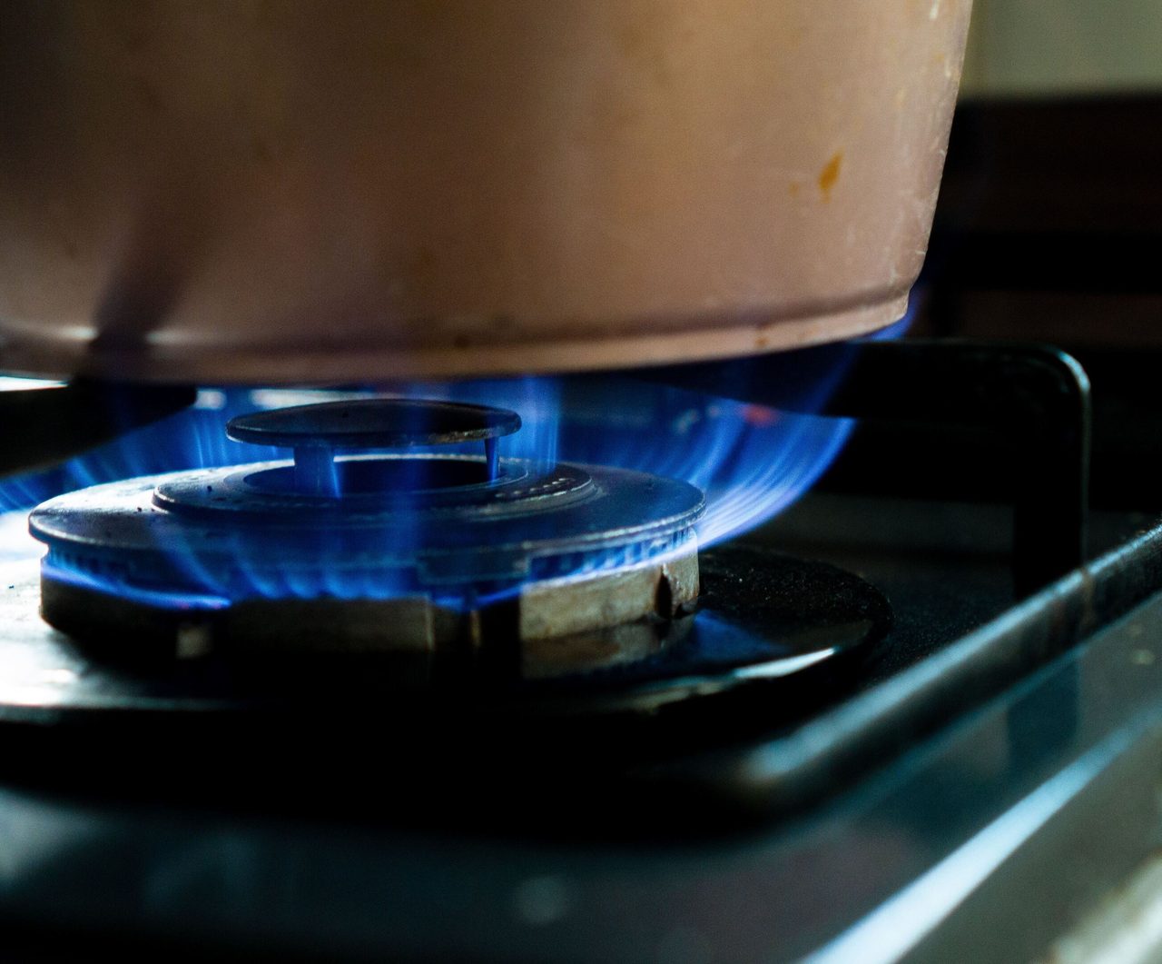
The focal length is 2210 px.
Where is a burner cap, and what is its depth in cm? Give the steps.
Pixel: (374, 424)
Edge pixels: (225, 427), (518, 420)
Apparent span = √((518 − 225)² + (427 − 420)²) = 293 px
Actual span ≈ 4.5 cm
Distance from the camera = focal length × actual span / apparent span = 2210 × 4.5 / 293 = 33.9 cm
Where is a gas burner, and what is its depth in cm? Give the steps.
Pixel: (369, 543)
Edge pixels: (49, 552), (690, 534)
Apparent span = √((690 − 49)² + (552 − 534)²) = 641 px
Actual span ≈ 9.3 cm
Distance from the camera = focal length × actual span / apparent span = 2210 × 9.3 / 641 = 32.1 cm
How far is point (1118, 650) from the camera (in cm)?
31.7
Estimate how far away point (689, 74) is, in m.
0.282
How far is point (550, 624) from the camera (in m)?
0.313
